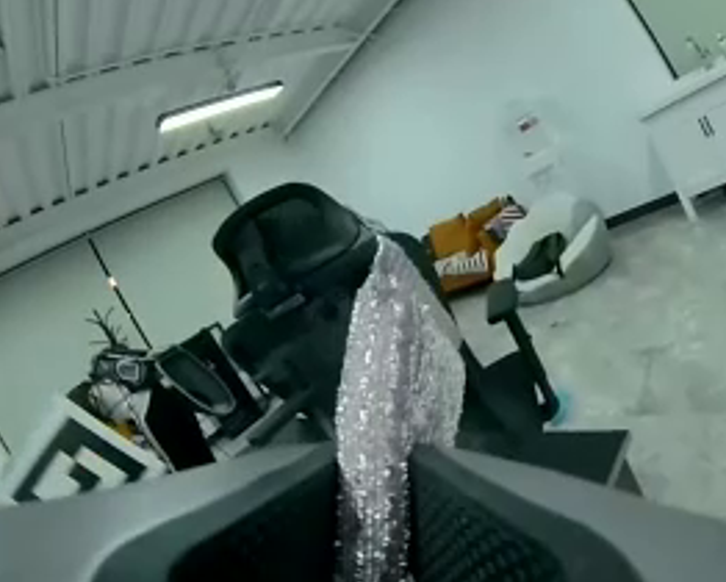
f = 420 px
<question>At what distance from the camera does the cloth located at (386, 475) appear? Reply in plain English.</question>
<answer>The photo places the cloth located at (386, 475) at a depth of 0.10 meters.</answer>
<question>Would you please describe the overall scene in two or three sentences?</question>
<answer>The tilted view shows a room with pale walls, a white ribbed ceiling and a lit ceiling light. A sparkly silver fabric is between the gripper's jaws in front of a black office chair. Farther back there are an orange-brown seat, a rounded whitish seat and a white cabinet, with assorted dark items on the left.</answer>
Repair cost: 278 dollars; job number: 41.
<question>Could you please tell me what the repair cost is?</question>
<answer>278 dollars</answer>
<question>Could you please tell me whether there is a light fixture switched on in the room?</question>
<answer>Yes, a light fixture on the ceiling is switched on.</answer>
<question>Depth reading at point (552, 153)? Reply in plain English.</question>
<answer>In camera coordinates, point (552, 153) has a depth of 3.00 meters.</answer>
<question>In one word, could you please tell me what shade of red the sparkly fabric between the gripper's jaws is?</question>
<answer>Silver</answer>
